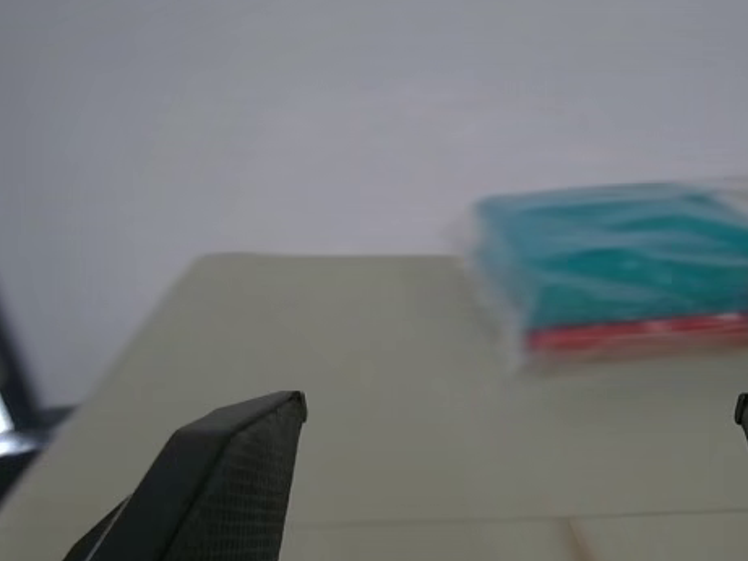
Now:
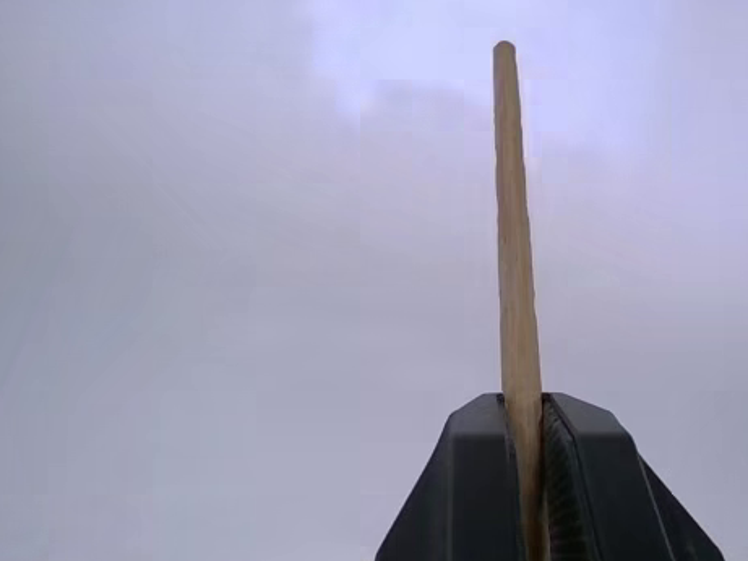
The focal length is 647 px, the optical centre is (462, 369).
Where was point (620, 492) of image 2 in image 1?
on the gripper
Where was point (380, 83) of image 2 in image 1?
out of view
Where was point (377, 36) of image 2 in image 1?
out of view
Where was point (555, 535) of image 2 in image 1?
on the gripper
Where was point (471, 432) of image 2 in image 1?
on the gripper
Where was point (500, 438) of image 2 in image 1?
on the gripper
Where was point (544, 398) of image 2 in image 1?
on the gripper
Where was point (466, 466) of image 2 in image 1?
on the gripper
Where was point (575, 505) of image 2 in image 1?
on the gripper
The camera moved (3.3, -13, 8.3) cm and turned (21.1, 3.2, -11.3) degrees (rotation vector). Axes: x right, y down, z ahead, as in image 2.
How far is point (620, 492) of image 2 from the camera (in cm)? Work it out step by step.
Same point in image 1: it moves with the camera, so can't triangulate
Depth: about 7.0 cm
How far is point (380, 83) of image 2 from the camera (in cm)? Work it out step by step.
Same point in image 1: out of view, so can't triangulate
Depth: about 50.3 cm
